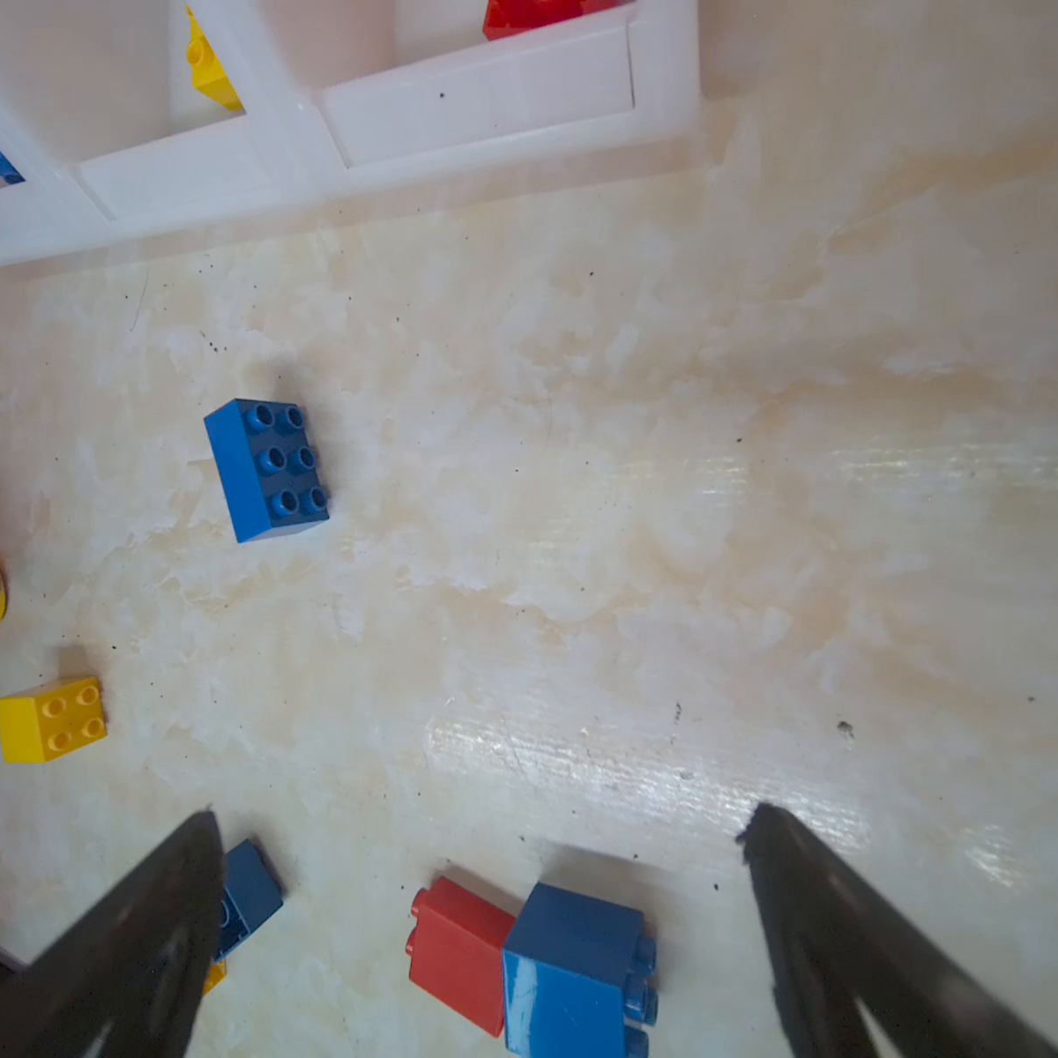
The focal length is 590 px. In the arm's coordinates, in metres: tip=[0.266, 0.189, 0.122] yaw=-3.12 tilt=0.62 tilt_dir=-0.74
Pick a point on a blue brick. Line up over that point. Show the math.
Blue brick: pixel (250, 887)
Where the gripper would land: (632, 653)
Error right in the image ~ -0.164 m
Error up in the image ~ -0.114 m
Image right, in the arm's axes = (cos(yaw), sin(yaw)) = (cos(-3.12), sin(-3.12)) = (-1.000, -0.022)
Image up, in the arm's axes = (-sin(yaw), cos(yaw)) = (0.022, -1.000)
Move = error right * image right + error up * image up = -0.164 * (-1.000, -0.022) + (-0.114) * (0.022, -1.000) = (0.161, 0.118) m
New position = tip + move = (0.266, 0.189) + (0.161, 0.118) = (0.427, 0.307) m
Length of the move = sqrt(0.161**2 + 0.118**2) = 0.200 m
Lined up before the move (within 0.02 m)? 0.200 >= 0.02, so no
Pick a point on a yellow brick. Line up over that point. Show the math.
Yellow brick: pixel (50, 721)
Where the gripper would land: (632, 653)
Error right in the image ~ -0.287 m
Error up in the image ~ -0.062 m
Image right, in the arm's axes = (cos(yaw), sin(yaw)) = (cos(-3.12), sin(-3.12)) = (-1.000, -0.022)
Image up, in the arm's axes = (-sin(yaw), cos(yaw)) = (0.022, -1.000)
Move = error right * image right + error up * image up = -0.287 * (-1.000, -0.022) + (-0.062) * (0.022, -1.000) = (0.286, 0.068) m
New position = tip + move = (0.266, 0.189) + (0.286, 0.068) = (0.552, 0.257) m
Length of the move = sqrt(0.286**2 + 0.068**2) = 0.294 m
Lined up before the move (within 0.02 m)? 0.294 >= 0.02, so no
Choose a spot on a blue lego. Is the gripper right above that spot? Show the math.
Blue lego: pixel (257, 431)
Where the gripper would land: (632, 653)
Error right in the image ~ -0.136 m
Error up in the image ~ 0.071 m
Image right, in the arm's axes = (cos(yaw), sin(yaw)) = (cos(-3.12), sin(-3.12)) = (-1.000, -0.022)
Image up, in the arm's axes = (-sin(yaw), cos(yaw)) = (0.022, -1.000)
Move = error right * image right + error up * image up = -0.136 * (-1.000, -0.022) + 0.071 * (0.022, -1.000) = (0.138, -0.068) m
New position = tip + move = (0.266, 0.189) + (0.138, -0.068) = (0.404, 0.121) m
Length of the move = sqrt(0.138**2 + (-0.068)**2) = 0.154 m
Lined up (within 0.02 m)? 0.154 >= 0.02, so no
